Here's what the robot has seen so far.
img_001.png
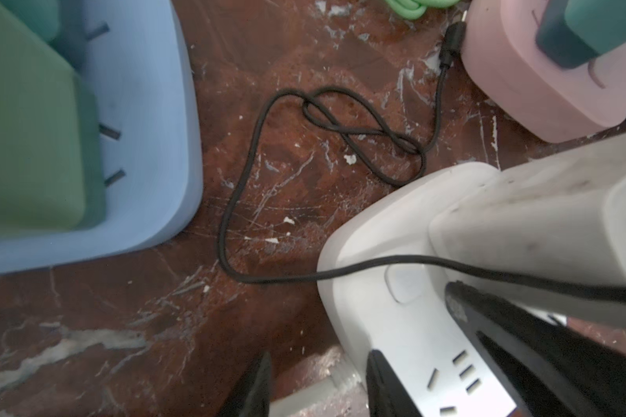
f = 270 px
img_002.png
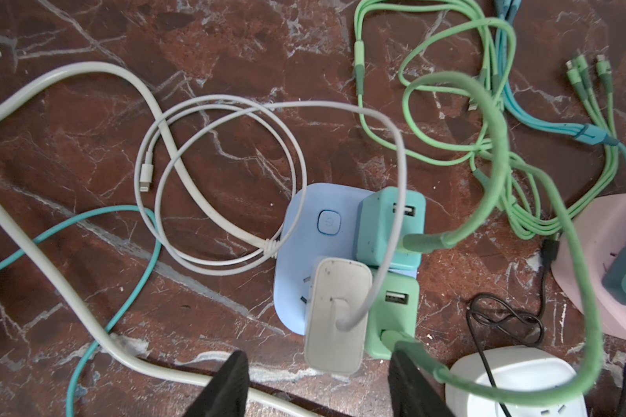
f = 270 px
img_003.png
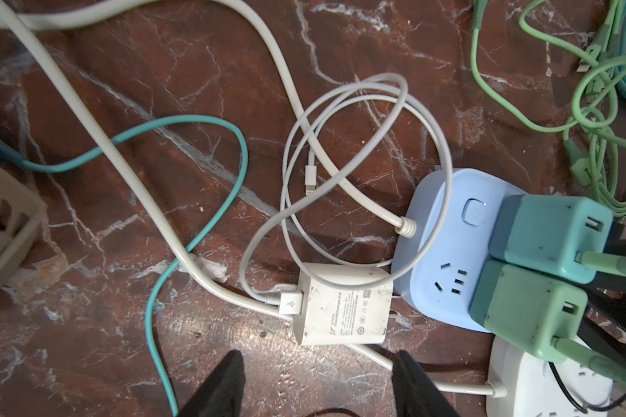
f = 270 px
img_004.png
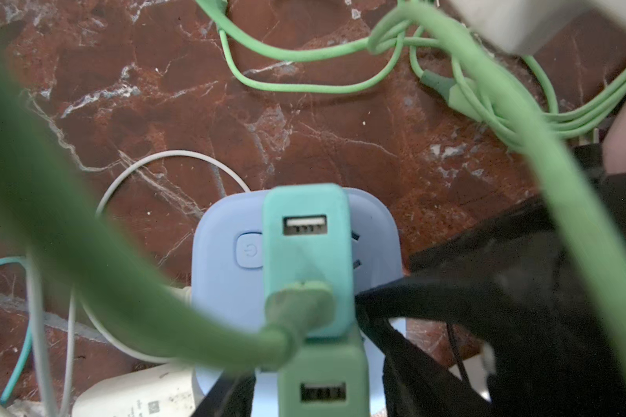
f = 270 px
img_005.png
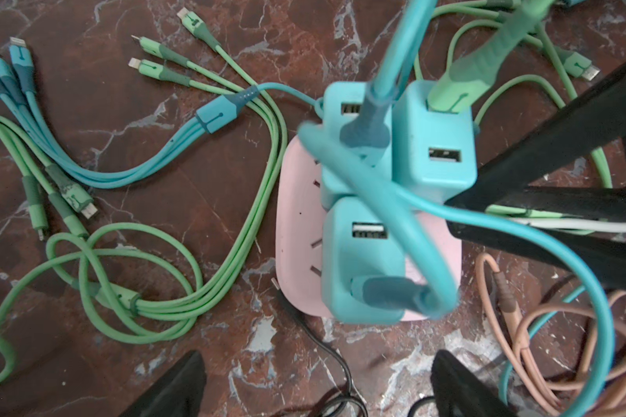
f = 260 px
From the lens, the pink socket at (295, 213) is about 13.8 centimeters away.
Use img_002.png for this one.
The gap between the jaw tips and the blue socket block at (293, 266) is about 8.5 centimeters.
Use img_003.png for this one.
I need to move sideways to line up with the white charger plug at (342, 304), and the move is 1.7 centimeters right.
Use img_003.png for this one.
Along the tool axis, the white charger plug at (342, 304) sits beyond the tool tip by 6.4 centimeters.
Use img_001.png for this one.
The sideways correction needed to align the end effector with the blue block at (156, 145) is 5.0 centimeters left.
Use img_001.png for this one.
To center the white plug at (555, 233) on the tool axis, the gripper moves 5.4 centimeters right and 5.7 centimeters up.
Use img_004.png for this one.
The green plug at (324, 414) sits 2.6 centimeters from the gripper's fingertips.
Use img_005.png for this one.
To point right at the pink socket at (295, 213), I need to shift 1.0 centimeters left and 2.7 centimeters up.
